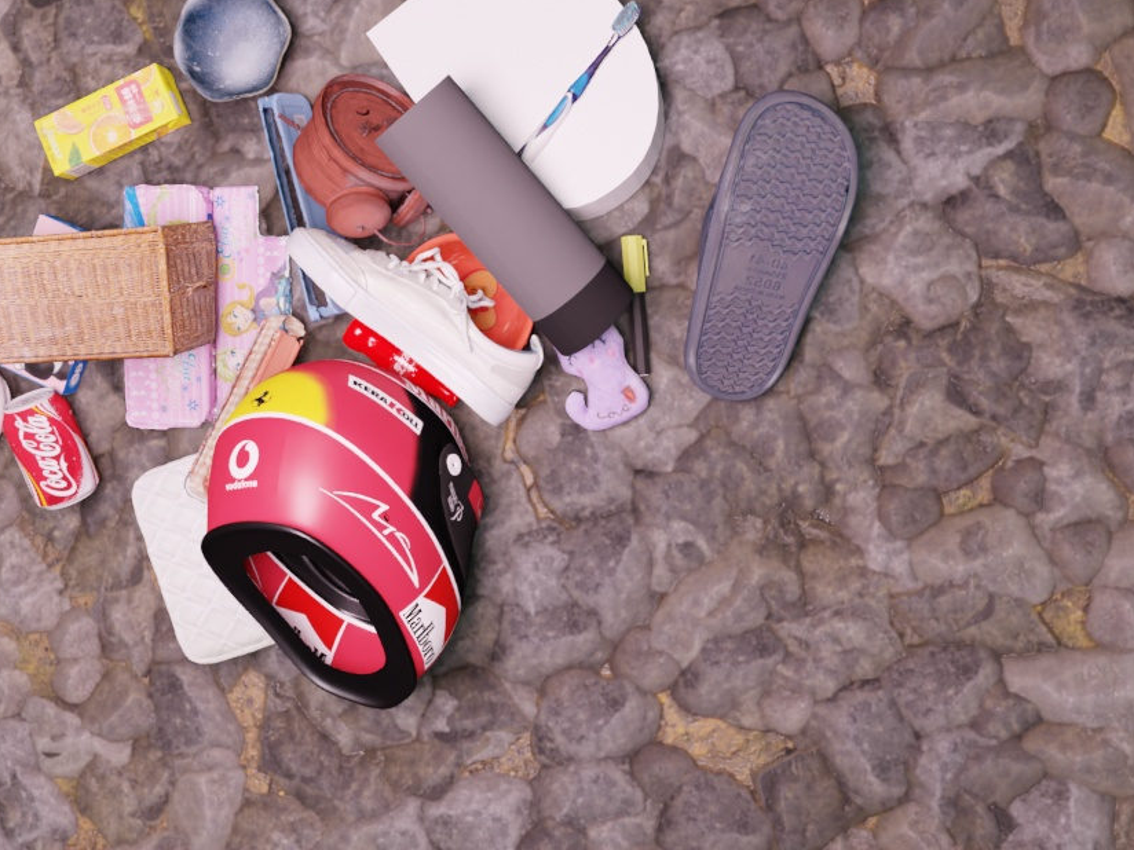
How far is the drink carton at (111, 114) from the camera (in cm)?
119.0
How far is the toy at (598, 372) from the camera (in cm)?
111.9
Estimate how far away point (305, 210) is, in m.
1.121
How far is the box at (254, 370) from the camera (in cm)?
114.2
